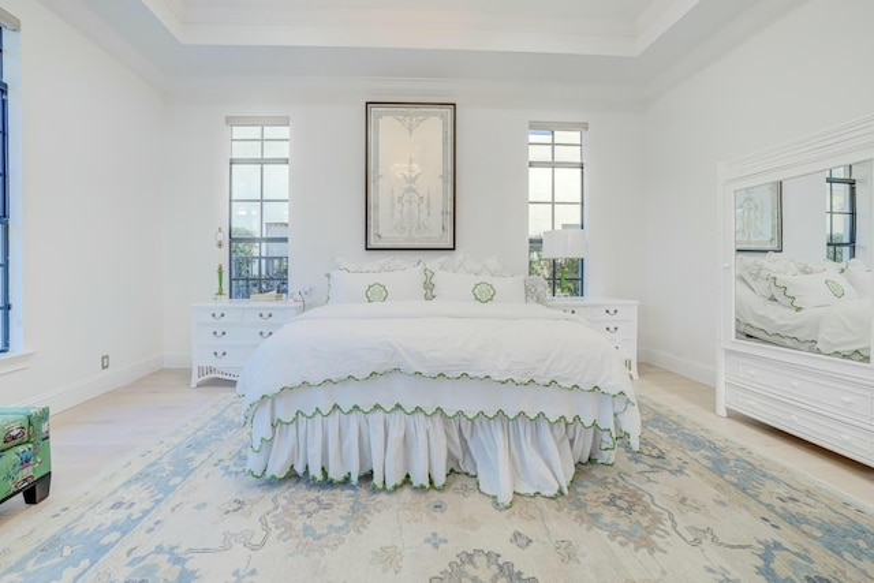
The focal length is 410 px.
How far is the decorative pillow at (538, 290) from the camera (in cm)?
360.4
